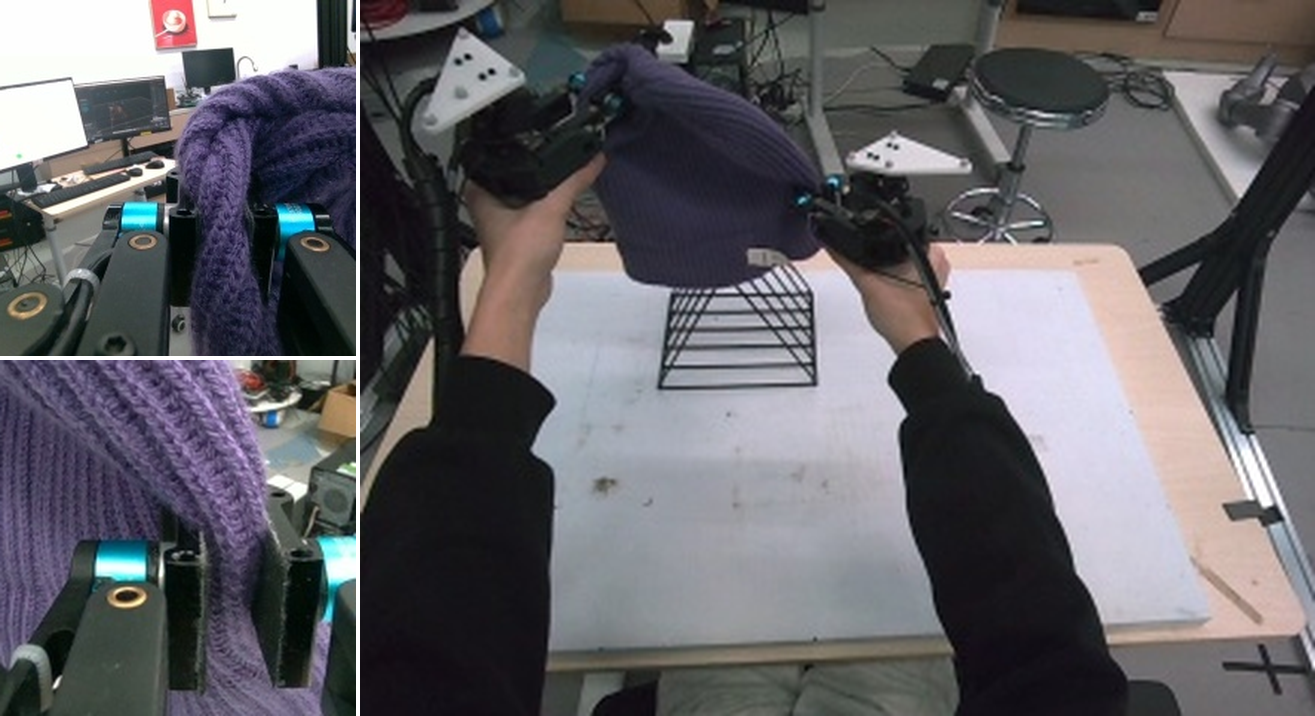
For the log: distance between the spot at (335, 410) and the ribbed fabric at (235, 571)? Answer in a sentence. -> Measured in 3D, the distance from the spot at (335, 410) to the ribbed fabric at (235, 571) is 100.1 inches.
camera to the ribbed fabric at (235, 571) distance pls
Answer in a sentence. -> The ribbed fabric at (235, 571) has a depth from the camera of 3.8 inches.
Is the spot at (335, 410) in front of the spot at (314, 528), as seen from the camera? -> No
For this image, determine the depth of the spot at (164, 418). Answer in a sentence. -> The range from the camera to the spot at (164, 418) is 3.3 inches.
Can you tell how far the spot at (148, 610) is from the camera? Answer in a sentence. -> From the viewpoint of this photo, the spot at (148, 610) is 2.7 inches away.
